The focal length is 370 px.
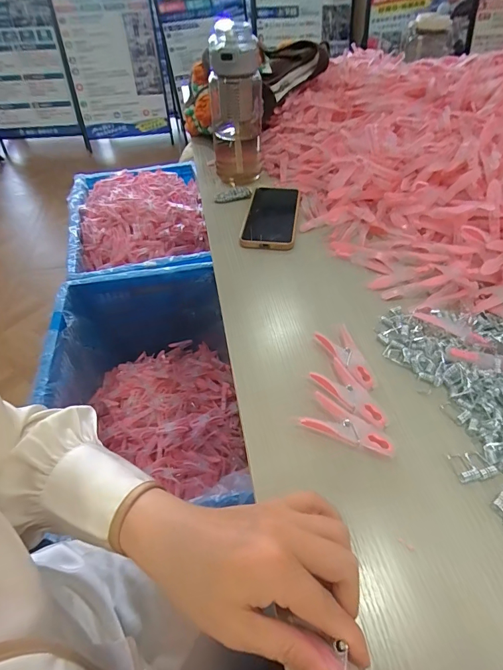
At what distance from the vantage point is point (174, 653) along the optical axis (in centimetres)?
36.2

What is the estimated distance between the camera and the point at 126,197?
118.7 cm

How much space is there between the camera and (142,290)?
1.04 m

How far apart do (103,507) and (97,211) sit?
117.4cm

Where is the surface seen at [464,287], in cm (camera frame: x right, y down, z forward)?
(24.0, -5.4, 42.1)

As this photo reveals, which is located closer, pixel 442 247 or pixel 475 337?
pixel 475 337

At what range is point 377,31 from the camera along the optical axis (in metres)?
2.14

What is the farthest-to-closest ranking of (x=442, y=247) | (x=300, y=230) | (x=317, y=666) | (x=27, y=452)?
(x=300, y=230), (x=442, y=247), (x=27, y=452), (x=317, y=666)

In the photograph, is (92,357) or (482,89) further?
(92,357)

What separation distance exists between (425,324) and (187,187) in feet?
3.82

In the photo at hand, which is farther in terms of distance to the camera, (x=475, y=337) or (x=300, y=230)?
(x=300, y=230)

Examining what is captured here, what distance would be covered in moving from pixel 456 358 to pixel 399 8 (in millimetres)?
2649

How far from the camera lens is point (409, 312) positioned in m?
0.41

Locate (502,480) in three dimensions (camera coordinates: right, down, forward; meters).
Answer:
(0.197, 0.114, 0.292)

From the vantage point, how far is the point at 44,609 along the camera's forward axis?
0.728 feet

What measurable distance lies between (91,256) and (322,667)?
1152 millimetres

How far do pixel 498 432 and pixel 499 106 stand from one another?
0.54 meters

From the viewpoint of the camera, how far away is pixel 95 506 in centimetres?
25.9

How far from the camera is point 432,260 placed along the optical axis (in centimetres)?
46.3

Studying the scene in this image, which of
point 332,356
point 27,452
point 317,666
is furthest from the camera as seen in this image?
point 332,356

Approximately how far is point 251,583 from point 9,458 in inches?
8.04

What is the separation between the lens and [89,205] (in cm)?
125.3

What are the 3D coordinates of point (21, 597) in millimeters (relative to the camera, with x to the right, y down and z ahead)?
(-132, 151, 214)
